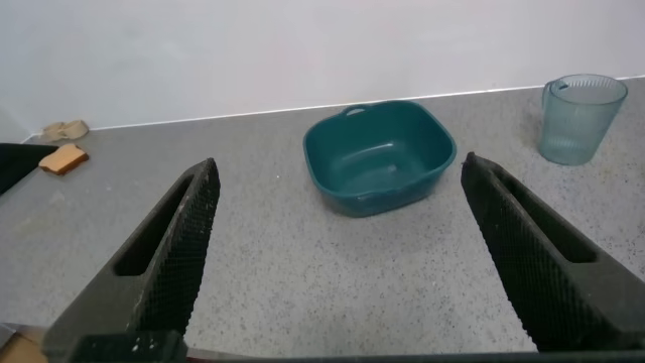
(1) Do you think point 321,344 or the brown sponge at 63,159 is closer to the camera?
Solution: Point 321,344.
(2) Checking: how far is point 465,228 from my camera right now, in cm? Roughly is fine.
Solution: Roughly 44 cm.
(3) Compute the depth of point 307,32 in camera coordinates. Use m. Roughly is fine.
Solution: Roughly 0.67 m.
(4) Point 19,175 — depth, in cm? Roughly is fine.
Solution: Roughly 85 cm.
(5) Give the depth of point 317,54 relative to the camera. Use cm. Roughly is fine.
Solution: Roughly 70 cm.
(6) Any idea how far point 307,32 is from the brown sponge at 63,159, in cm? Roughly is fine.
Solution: Roughly 69 cm.
